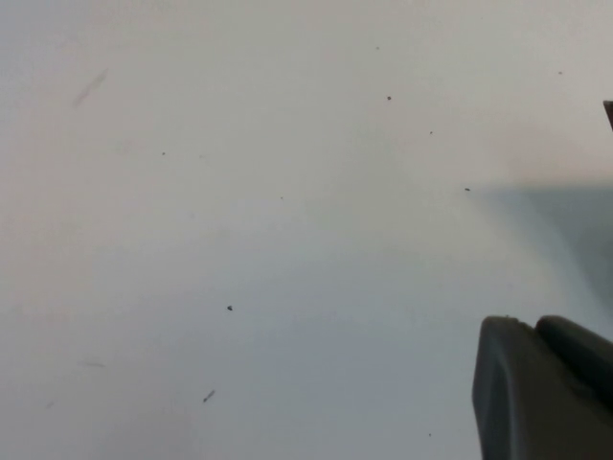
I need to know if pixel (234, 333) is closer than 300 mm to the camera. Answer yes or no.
Yes
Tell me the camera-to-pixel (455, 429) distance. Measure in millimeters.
Approx. 220 mm
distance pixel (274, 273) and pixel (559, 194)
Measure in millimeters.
Approx. 144 mm
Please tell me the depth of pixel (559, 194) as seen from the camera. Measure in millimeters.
Approx. 283 mm
